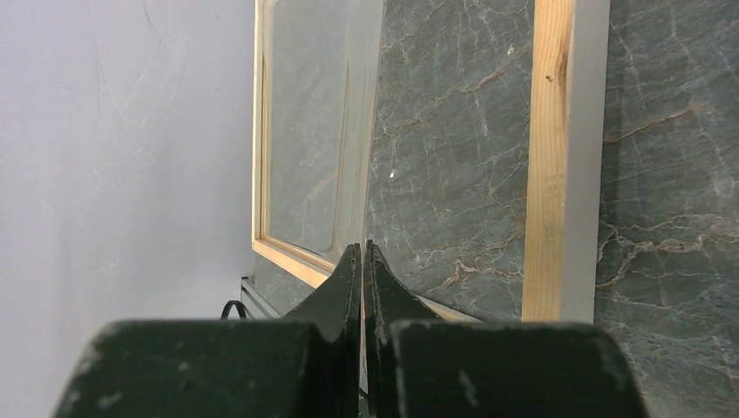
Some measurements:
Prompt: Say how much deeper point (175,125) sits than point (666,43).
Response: 0.467 m

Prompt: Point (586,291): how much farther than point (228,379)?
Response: 0.098 m

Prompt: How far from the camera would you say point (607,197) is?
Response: 0.130 m

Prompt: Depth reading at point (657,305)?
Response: 0.117 m

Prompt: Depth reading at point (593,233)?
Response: 0.129 m

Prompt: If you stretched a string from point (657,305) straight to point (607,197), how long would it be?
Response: 0.038 m

